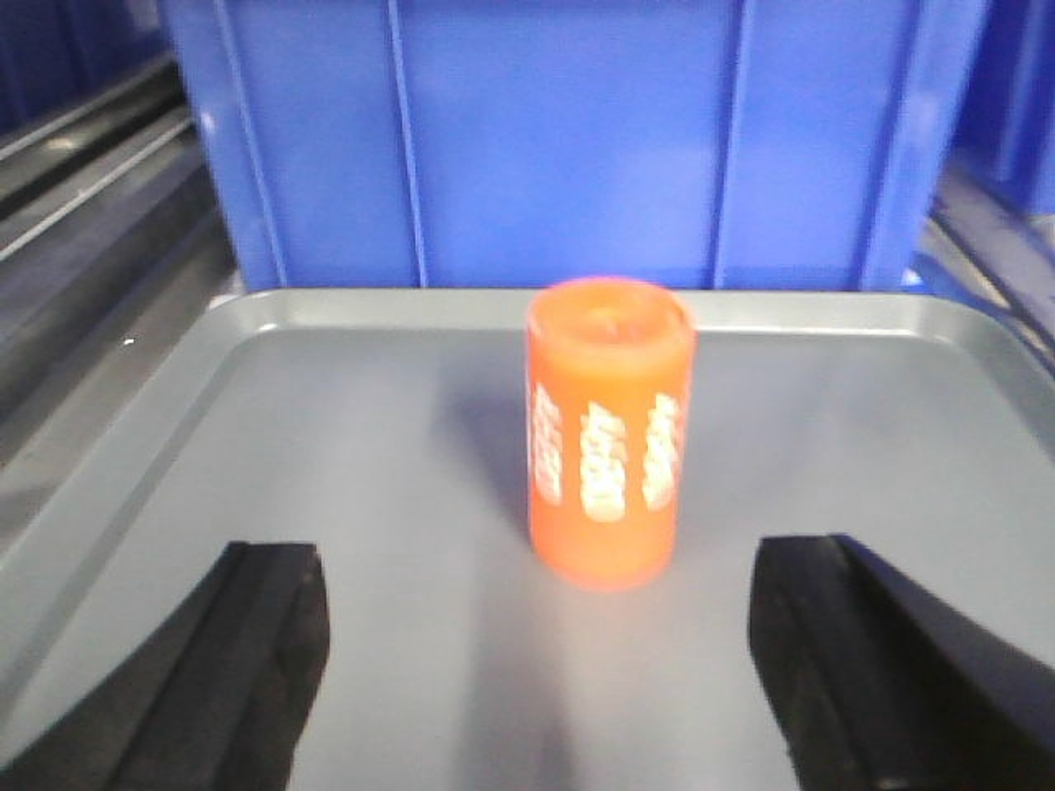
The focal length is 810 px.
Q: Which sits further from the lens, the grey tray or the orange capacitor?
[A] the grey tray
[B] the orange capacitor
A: A
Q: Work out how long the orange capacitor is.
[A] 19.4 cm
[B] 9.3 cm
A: B
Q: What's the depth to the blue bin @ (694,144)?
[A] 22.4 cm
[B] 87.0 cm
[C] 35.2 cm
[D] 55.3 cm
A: C
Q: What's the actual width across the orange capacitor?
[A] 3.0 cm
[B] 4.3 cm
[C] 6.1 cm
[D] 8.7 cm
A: B
